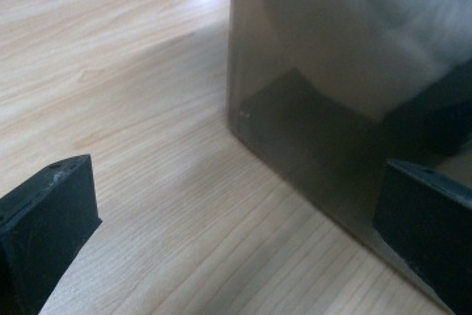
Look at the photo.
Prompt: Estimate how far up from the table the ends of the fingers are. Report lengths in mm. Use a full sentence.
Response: To bring its tips level with the table, the hand must descend 50 mm.

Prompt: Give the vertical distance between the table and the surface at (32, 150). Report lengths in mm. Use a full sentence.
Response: The surface at (32, 150) is 0 mm above the table.

